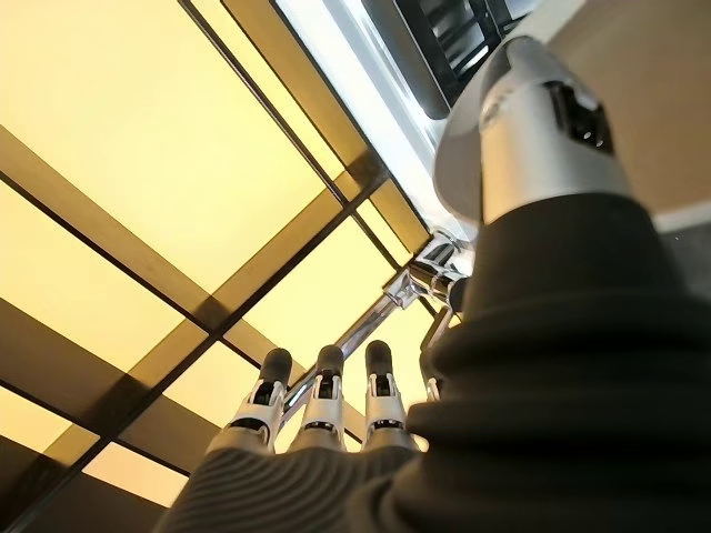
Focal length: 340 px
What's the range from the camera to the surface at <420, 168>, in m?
around 0.381 meters

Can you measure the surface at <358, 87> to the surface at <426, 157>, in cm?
around 9.8 centimeters

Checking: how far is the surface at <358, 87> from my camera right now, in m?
around 0.340 meters

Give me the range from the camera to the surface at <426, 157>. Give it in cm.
around 36.2 centimeters

